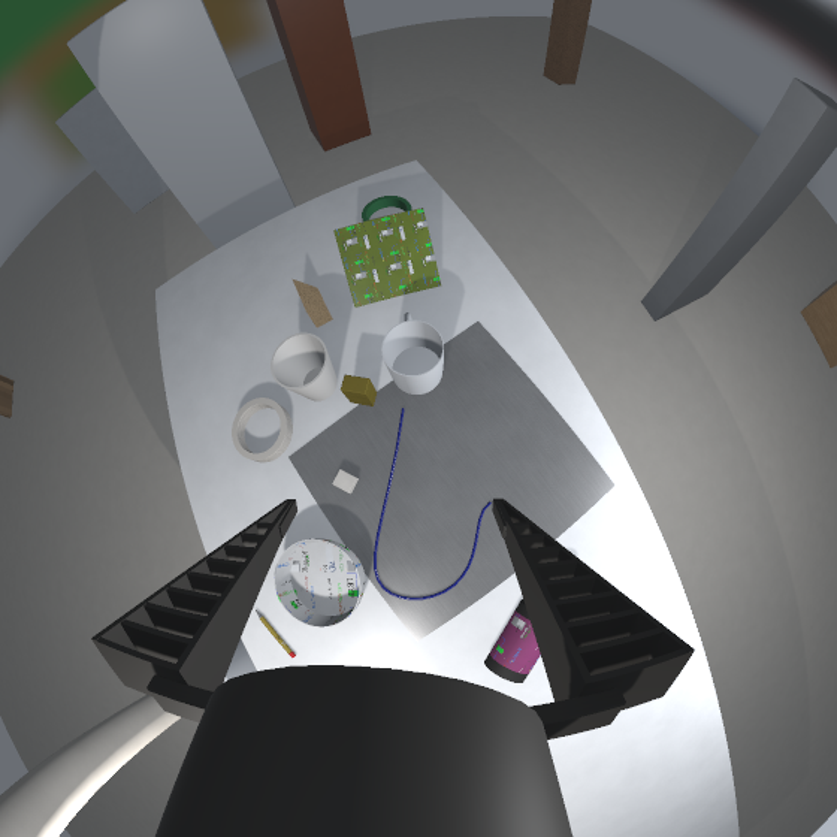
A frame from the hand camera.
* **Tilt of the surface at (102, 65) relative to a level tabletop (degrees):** 90
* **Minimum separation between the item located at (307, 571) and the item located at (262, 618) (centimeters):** 6.5
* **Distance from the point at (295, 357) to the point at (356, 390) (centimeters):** 11.3
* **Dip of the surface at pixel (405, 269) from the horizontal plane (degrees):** 42
